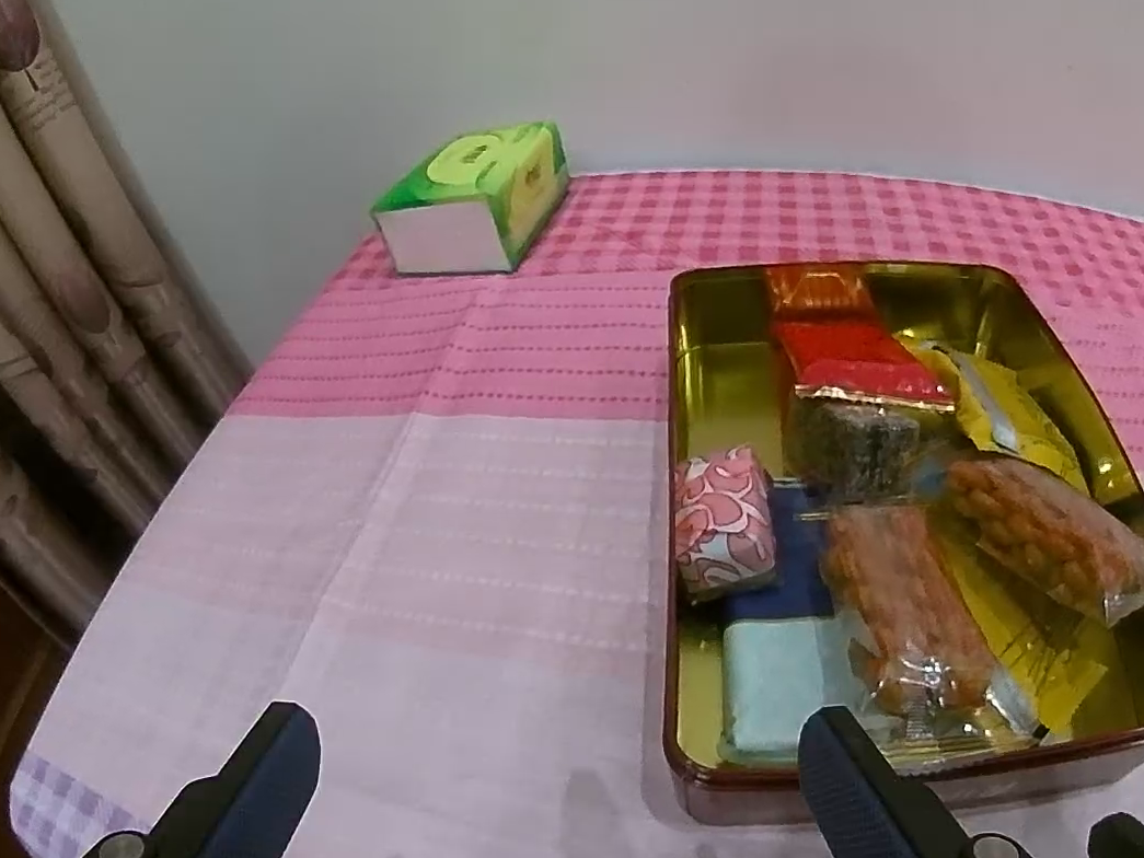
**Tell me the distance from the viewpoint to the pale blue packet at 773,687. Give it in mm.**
About 194 millimeters.

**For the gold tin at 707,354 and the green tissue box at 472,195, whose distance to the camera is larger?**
the green tissue box

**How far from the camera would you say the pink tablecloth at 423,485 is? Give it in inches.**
Close to 12.2 inches.

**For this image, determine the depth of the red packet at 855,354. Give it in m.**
Approximately 0.243 meters.

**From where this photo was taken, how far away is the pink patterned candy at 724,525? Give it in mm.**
It's roughly 210 millimeters from the lens.

